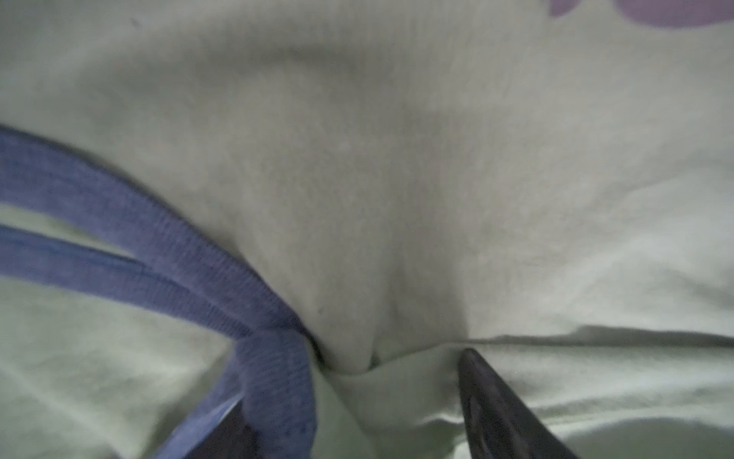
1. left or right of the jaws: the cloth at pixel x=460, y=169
right
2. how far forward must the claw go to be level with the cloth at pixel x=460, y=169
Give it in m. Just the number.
0.017
